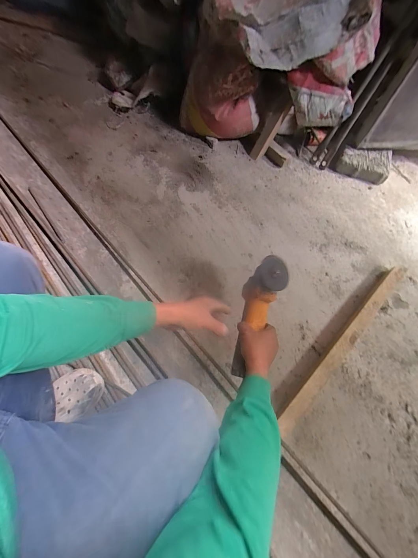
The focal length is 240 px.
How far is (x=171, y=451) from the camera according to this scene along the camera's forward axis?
0.282m

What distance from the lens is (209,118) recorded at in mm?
915

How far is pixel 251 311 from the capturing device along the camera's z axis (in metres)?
0.545

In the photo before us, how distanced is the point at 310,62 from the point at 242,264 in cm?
62.7

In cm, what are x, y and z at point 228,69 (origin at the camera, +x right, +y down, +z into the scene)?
(6.3, -68.9, 78.4)

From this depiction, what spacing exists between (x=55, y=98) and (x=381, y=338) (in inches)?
63.58

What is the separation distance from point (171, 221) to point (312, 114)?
0.614 metres

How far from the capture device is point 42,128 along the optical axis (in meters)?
0.984

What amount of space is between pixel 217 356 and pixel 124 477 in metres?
0.402

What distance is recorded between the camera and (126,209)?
32.83 inches

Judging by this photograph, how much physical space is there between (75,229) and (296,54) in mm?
853

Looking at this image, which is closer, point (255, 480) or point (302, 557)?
point (255, 480)

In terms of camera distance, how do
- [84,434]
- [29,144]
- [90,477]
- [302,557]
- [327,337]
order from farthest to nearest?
[29,144]
[327,337]
[302,557]
[84,434]
[90,477]

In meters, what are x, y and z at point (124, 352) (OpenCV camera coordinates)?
(-0.227, 0.197, 0.637)

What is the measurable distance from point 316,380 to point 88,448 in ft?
1.723

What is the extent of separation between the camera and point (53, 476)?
277mm

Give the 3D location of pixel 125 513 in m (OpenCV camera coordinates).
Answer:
(-0.089, 0.249, 0.253)

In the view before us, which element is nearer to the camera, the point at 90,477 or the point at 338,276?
the point at 90,477

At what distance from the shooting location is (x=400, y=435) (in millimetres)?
597

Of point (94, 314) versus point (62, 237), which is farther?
point (62, 237)

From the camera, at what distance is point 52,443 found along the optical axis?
0.295 metres

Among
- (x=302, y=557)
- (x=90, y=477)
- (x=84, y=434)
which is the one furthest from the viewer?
(x=302, y=557)

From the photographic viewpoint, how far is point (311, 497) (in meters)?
0.535
